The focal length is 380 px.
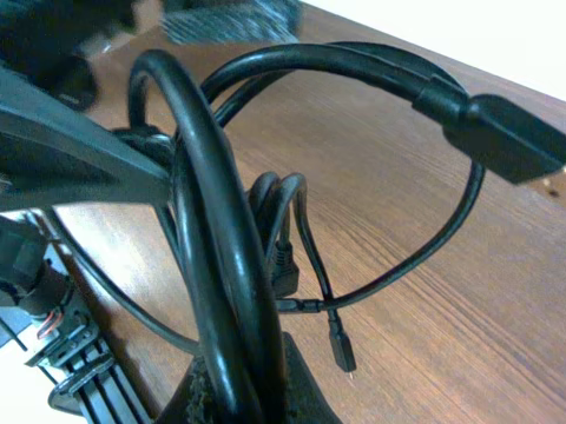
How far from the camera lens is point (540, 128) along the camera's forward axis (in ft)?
0.322

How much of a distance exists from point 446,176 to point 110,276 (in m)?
0.513

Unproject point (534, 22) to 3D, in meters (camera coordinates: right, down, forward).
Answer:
(0.376, -0.284, 0.593)

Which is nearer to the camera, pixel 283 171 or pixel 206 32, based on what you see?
pixel 206 32

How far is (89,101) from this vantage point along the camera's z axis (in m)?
0.167

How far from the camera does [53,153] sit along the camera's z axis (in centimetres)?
11.1

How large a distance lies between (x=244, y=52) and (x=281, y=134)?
0.904ft

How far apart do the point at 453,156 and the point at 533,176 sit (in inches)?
20.90

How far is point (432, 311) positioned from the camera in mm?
463

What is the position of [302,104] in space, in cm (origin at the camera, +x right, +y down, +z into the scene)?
(3.5, -19.8, 70.7)

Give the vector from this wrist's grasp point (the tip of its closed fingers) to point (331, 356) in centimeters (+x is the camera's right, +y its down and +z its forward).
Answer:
(6.2, 13.2, 35.2)

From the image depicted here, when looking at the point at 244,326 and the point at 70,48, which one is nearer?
the point at 244,326

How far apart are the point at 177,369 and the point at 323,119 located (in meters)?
0.460

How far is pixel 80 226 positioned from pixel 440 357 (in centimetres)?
55.2

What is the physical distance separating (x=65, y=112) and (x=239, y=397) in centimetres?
8.7

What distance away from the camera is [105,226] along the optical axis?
60.0cm

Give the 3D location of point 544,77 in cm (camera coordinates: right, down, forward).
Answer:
(41.5, -21.5, 63.1)

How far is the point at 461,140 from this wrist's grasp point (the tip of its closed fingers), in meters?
0.077

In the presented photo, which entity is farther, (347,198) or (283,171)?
(283,171)

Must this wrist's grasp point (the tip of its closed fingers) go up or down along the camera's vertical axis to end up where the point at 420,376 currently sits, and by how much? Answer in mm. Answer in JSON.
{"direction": "down", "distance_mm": 144}

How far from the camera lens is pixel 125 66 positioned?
0.861 meters

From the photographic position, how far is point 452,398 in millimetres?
408

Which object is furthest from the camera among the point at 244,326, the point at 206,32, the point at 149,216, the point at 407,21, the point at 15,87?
the point at 407,21

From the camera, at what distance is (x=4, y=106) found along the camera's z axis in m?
0.093

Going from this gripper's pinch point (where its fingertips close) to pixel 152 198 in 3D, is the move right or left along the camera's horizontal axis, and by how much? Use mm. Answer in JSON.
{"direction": "left", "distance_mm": 32}

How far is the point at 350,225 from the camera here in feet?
1.786

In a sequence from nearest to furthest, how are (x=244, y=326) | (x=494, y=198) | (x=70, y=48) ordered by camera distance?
(x=244, y=326) < (x=70, y=48) < (x=494, y=198)
